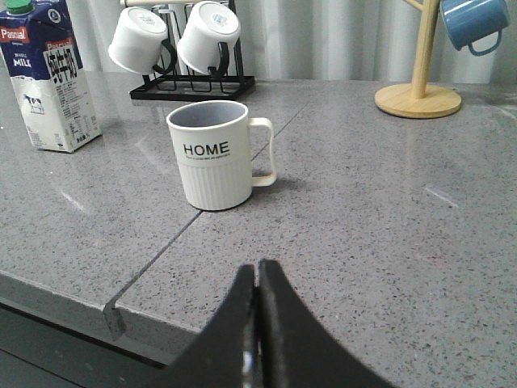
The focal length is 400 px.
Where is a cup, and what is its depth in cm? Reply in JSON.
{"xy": [208, 129], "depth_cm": 37.0}
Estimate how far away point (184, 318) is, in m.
0.302
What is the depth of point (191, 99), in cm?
75.1
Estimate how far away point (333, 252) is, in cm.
35.0
